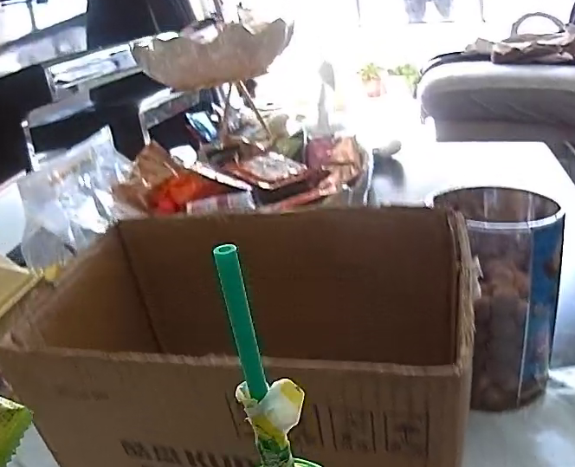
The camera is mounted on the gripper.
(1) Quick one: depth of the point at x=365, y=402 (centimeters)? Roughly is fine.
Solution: 19cm
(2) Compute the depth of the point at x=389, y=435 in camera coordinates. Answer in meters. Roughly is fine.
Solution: 0.19m
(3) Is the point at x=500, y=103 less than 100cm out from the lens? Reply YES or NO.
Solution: NO
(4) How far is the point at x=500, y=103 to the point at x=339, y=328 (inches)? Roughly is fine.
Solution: 63in
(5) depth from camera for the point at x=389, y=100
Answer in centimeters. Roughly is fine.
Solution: 375cm
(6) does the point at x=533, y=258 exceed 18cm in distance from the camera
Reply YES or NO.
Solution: YES
